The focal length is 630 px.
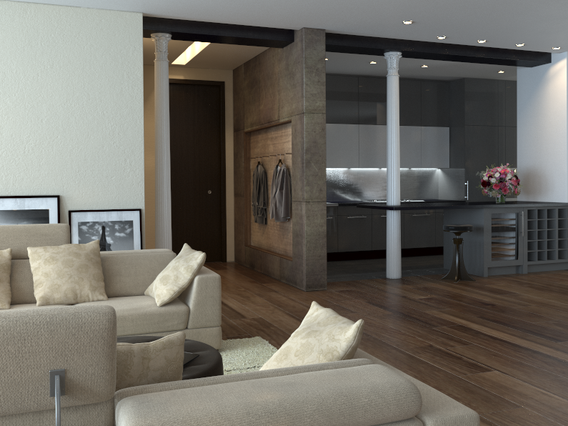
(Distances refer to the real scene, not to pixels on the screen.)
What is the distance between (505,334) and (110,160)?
13.4ft

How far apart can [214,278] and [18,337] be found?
3052 mm

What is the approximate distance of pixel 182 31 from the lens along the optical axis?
6915 millimetres

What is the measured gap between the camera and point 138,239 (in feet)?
21.3

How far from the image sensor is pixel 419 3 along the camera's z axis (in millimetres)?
6142

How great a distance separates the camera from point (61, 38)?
6.22 metres

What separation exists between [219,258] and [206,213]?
74 cm

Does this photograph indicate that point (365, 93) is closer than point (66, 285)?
No

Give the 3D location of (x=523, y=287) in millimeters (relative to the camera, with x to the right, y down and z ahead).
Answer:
(2787, 869, 7327)

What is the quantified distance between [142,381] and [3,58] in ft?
16.9

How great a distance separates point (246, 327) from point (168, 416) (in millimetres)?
3976

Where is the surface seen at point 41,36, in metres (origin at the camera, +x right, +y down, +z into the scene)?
(-2.35, -1.71, 6.16)

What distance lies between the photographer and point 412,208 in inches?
303

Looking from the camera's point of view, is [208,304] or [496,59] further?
[496,59]

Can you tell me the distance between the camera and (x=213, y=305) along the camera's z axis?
4601 mm

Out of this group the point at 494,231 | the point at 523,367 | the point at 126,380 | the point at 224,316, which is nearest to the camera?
the point at 126,380

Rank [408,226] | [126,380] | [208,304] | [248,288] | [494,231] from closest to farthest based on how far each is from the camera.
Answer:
1. [126,380]
2. [208,304]
3. [248,288]
4. [494,231]
5. [408,226]

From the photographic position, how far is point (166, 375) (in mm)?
1892

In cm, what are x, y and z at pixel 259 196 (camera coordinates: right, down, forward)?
(-34, -23, 881)

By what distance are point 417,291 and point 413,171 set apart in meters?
4.40

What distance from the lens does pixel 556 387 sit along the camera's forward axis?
3.82 m

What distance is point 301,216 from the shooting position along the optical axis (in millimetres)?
7286

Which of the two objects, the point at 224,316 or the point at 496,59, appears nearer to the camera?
the point at 224,316
